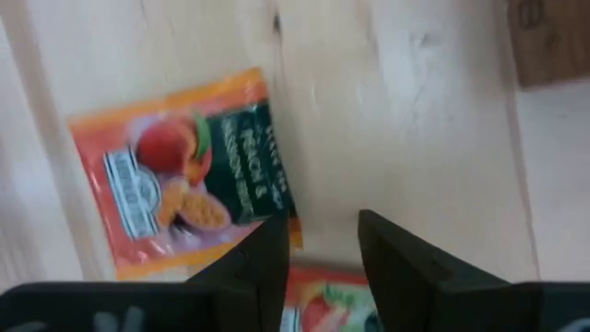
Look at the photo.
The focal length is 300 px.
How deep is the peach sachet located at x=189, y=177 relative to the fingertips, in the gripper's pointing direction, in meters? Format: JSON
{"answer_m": 0.007}
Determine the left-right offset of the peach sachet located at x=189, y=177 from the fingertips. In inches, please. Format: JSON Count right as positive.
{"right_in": -2.0}
